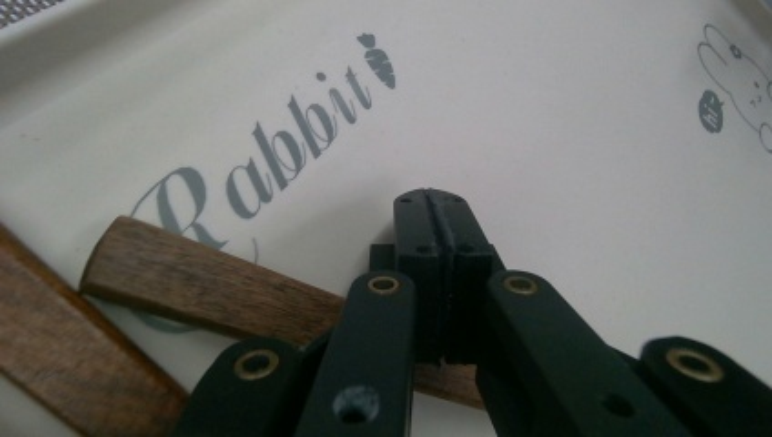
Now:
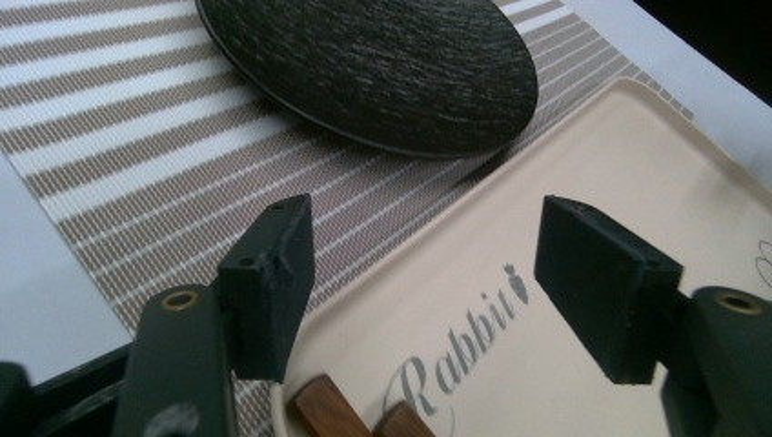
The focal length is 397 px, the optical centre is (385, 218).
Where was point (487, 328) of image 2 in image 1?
[323, 122]
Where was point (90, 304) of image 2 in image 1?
out of view
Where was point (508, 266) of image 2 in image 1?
[366, 36]
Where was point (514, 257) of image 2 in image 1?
[376, 24]
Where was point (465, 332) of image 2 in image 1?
[284, 128]
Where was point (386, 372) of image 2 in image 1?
[128, 192]
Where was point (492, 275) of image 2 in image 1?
[337, 47]
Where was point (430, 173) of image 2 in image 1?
out of view
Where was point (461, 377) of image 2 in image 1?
[273, 194]
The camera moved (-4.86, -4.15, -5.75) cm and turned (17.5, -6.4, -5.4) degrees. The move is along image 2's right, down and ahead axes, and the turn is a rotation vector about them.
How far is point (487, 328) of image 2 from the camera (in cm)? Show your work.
Same point in image 1: (323, 122)
Lens distortion: small
Without the rotation = (323, 122) rotated by (-17.5, 6.4, 5.4) degrees = (372, 242)
Shift in x = 372 - 487 = -115 px
Pixels from centre = 372 - 385 = -13 px
Depth = (focal length × move right - pixels from centre × move ahead) / shift = (397 × (-4.86) - (-13) × (-5.75)) / (-115) = (-1929.42 - 74.75) / (-115) = -2004.17 / (-115) = 17.4 cm
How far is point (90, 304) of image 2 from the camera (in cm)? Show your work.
Same point in image 1: out of view, so can't triangulate
Depth ≈ 13.2 cm
